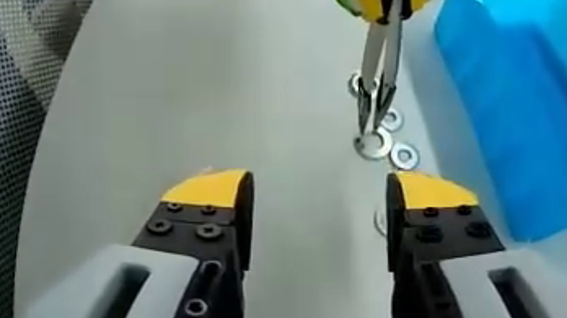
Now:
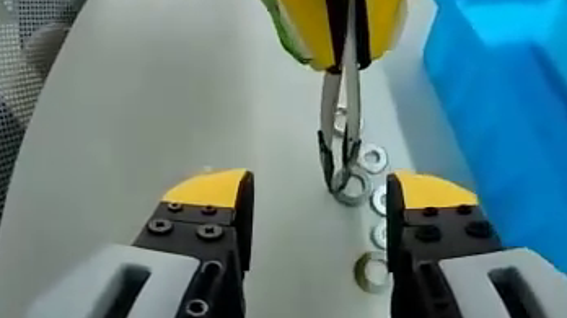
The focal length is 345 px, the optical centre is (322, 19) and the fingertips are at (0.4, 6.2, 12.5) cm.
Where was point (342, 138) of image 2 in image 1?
[378, 87]
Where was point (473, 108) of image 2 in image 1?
[479, 79]
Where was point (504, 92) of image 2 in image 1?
[509, 62]
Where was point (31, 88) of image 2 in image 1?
[48, 62]
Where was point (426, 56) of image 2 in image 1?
[437, 30]
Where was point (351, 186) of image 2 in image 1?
[371, 144]
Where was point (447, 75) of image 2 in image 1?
[456, 48]
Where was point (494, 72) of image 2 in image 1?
[498, 49]
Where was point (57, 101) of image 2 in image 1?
[79, 81]
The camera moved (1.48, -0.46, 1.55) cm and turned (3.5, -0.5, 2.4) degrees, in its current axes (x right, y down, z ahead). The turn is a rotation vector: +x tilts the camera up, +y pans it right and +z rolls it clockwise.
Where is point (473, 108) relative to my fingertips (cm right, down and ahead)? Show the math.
Same point in image 1: (479, 79)
Lens distortion: too large to triangulate
Estimated depth ~ 15.4 cm
Right of the camera ~ 7.4 cm
Down from the camera ~ 4.4 cm
From the fingertips = (right, down, depth) - fingertips = (7.4, 4.4, 15.4) - (0.4, 6.2, 12.5) = (7.0, -1.8, 2.9) cm
Between the fingers? no
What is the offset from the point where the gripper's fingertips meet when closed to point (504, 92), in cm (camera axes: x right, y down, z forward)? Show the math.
Same point in image 1: (509, 62)
Lens distortion: too large to triangulate
Estimated depth ~ 13.1 cm
Right of the camera ~ 7.8 cm
Down from the camera ~ 3.1 cm
From the fingertips = (right, down, depth) - fingertips = (7.8, 3.1, 13.1) - (0.4, 6.2, 12.5) = (7.4, -3.1, 0.6) cm
Between the fingers? no
